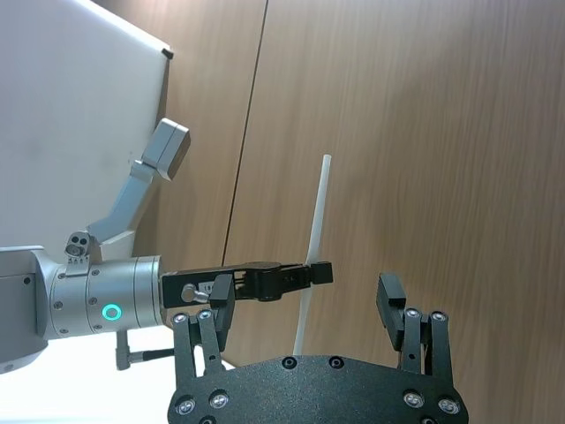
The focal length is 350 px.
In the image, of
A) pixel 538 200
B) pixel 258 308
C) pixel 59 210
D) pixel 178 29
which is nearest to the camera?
pixel 538 200

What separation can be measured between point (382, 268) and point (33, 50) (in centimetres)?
81.4

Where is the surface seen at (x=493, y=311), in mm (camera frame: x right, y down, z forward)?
(244, 116, 401)

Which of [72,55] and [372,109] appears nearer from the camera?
[372,109]

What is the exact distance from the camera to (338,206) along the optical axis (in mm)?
559

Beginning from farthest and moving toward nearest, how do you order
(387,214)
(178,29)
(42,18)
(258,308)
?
(178,29) > (42,18) > (258,308) > (387,214)

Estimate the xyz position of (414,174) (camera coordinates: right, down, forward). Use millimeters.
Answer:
(183, -51, 482)

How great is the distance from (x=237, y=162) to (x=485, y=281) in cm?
50.6

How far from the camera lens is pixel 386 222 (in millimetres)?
502

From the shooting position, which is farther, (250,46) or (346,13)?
(250,46)

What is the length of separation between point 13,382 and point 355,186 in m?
0.596

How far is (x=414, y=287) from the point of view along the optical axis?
465mm

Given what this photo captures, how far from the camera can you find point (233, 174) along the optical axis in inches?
29.31

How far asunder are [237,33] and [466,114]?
55.8cm

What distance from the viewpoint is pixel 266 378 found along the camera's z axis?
4.29 inches

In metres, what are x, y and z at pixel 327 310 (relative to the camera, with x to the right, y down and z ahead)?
(0.070, 0.157, 0.551)

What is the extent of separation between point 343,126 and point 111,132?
2.043 feet

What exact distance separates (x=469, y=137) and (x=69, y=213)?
85.5 centimetres

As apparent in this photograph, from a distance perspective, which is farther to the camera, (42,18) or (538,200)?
(42,18)

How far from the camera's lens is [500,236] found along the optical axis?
15.94 inches

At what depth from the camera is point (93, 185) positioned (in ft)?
2.847

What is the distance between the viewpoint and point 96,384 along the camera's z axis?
1.804ft

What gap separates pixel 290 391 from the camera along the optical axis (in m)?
0.105
